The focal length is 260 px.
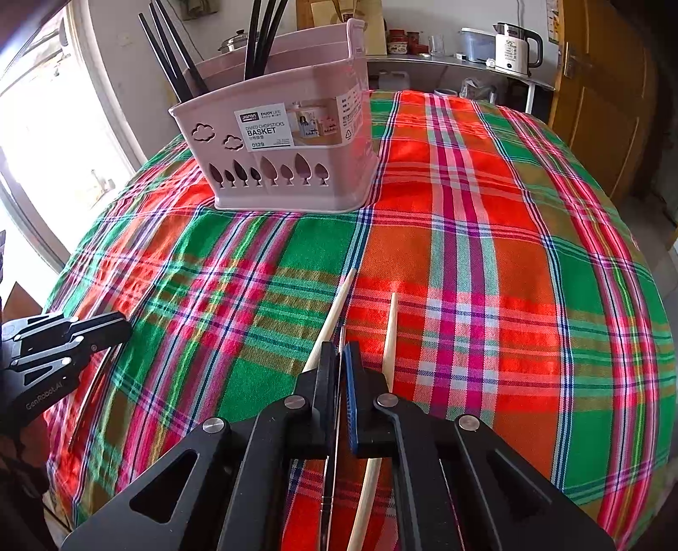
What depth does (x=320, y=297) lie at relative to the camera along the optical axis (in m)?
0.150

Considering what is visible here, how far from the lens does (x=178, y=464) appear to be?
4.7cm

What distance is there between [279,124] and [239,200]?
0.090m

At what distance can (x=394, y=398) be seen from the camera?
78 millimetres

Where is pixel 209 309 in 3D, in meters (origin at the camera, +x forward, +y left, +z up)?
(0.157, 0.084, -0.016)

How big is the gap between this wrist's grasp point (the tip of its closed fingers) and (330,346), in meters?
0.022

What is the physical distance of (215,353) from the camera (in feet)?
0.454

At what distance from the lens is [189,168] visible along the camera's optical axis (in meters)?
0.300

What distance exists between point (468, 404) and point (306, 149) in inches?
6.95

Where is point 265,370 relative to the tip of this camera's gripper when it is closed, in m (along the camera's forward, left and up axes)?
(0.000, 0.039, -0.009)

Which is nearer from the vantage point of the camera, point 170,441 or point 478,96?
point 170,441

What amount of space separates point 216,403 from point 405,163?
0.241 meters

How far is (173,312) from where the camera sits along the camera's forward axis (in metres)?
0.161

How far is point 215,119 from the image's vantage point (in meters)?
0.145

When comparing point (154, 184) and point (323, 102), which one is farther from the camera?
point (154, 184)

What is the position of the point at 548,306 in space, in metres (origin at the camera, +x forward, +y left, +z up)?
(0.119, -0.128, -0.013)

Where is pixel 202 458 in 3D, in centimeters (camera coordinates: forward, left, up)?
(5.0, 3.5, -4.5)

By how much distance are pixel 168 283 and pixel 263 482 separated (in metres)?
0.181

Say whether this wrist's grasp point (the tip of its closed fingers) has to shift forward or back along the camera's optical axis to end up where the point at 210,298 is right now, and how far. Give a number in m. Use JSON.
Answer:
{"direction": "forward", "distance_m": 0.033}

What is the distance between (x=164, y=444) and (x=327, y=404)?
0.117 metres

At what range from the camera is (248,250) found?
0.588 ft

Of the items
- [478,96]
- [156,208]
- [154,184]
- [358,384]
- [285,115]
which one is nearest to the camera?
[358,384]

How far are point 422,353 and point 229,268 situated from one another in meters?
0.137

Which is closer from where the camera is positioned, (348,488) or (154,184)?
(348,488)

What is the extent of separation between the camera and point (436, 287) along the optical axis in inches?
5.55

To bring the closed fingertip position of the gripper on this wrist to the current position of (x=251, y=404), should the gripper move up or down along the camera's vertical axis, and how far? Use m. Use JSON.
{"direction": "down", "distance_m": 0.025}

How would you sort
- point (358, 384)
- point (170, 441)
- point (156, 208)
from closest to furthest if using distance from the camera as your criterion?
point (358, 384) < point (170, 441) < point (156, 208)
